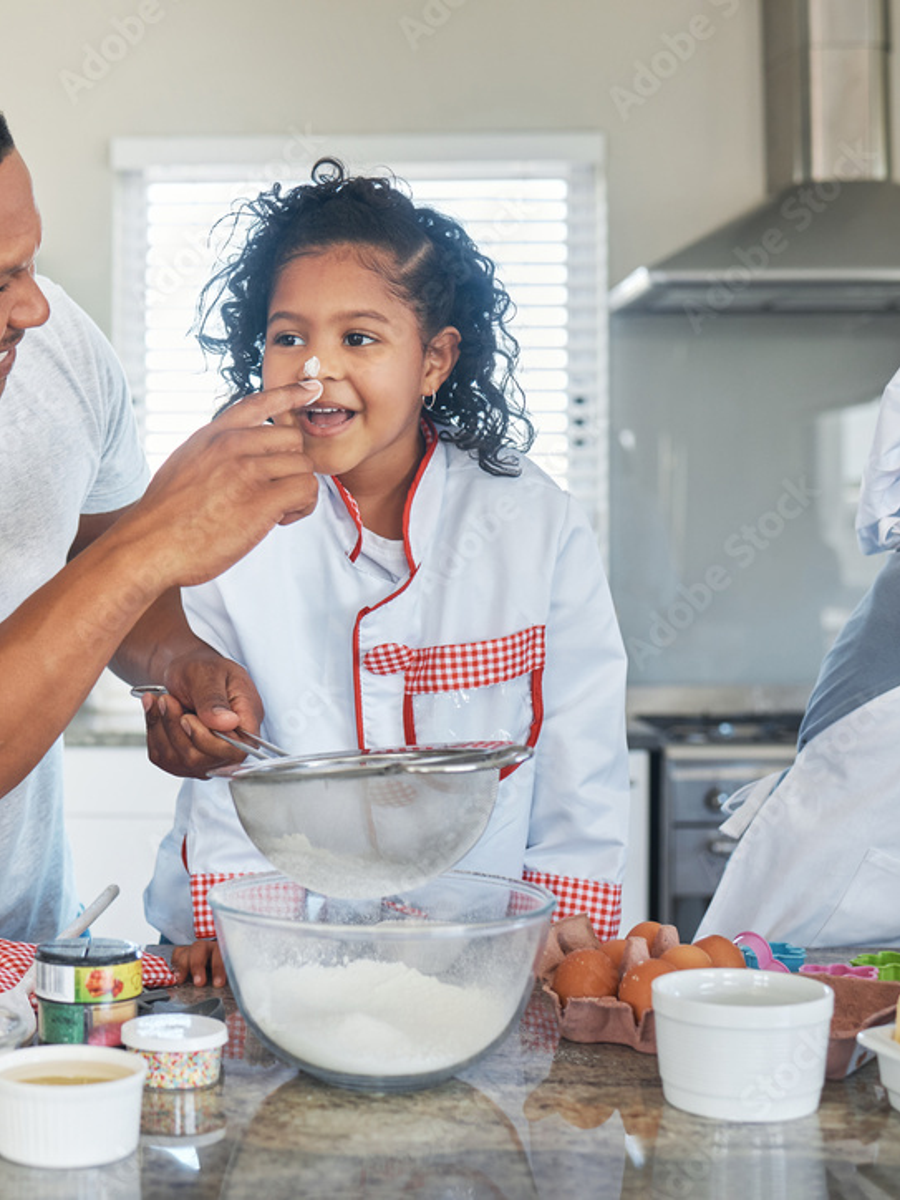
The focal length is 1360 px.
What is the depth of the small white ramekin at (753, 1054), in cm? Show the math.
Opposite edges: (656, 1041), (828, 1041)
Real size ~ 11.0 cm
Size in the image = 828 - 656 = 172 px
Depth = focal length * real size / size in the image = 1360 * 11.0 / 172 = 87.0 cm
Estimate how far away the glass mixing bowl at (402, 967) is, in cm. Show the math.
Opposite edges: (210, 907), (554, 907)
Real size ~ 23.1 cm
Size in the image = 554 - 210 = 344 px
Depth = focal length * real size / size in the image = 1360 * 23.1 / 344 = 91.3 cm
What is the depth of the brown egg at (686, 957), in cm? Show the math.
Opposite edges: (660, 959), (709, 955)
Real size ~ 3.7 cm
Size in the image = sqrt((709 - 660)**2 + (959 - 955)**2) = 49 px
Depth = focal length * real size / size in the image = 1360 * 3.7 / 49 = 102.7 cm
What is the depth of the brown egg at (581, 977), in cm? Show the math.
Opposite edges: (552, 976), (619, 976)
Real size ~ 5.1 cm
Size in the image = 619 - 552 = 67 px
Depth = focal length * real size / size in the image = 1360 * 5.1 / 67 = 103.5 cm
